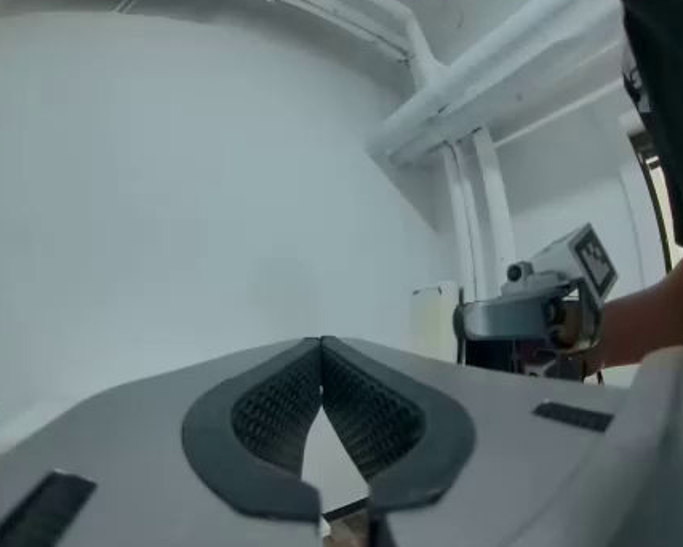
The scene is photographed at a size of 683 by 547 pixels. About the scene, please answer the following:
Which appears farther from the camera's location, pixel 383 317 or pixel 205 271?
pixel 383 317

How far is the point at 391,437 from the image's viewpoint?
7.3 centimetres

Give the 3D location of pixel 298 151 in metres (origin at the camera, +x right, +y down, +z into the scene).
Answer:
(-0.205, -0.585, 1.045)

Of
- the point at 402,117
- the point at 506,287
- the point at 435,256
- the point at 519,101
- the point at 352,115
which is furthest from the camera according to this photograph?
the point at 435,256

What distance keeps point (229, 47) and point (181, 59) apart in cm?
28.4

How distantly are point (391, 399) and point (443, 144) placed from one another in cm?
142.3

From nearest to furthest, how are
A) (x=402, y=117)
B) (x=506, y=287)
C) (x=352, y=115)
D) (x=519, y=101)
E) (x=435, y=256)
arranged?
(x=506, y=287)
(x=519, y=101)
(x=402, y=117)
(x=352, y=115)
(x=435, y=256)

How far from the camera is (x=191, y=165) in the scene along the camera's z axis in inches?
31.17

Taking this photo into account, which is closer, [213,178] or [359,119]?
[213,178]

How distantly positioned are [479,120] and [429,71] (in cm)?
33.9

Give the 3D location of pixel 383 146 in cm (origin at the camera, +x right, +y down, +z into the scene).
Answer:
(24.7, -71.3, 123.8)

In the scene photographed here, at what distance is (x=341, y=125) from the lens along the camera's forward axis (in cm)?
119.0

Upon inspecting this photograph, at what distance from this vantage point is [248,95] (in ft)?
3.006

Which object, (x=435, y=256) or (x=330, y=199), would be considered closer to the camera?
(x=330, y=199)

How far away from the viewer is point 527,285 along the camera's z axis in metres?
0.216

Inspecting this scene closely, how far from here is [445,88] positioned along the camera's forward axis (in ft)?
2.592

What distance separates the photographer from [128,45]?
1.903 feet

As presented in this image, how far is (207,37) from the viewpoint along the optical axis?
0.785 metres

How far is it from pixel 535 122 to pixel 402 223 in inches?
36.47

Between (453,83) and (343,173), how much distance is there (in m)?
0.668

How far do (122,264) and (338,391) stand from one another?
0.949m

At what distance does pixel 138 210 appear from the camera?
0.691 metres

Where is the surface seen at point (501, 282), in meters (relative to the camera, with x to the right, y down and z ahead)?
(0.706, 0.059, 0.984)
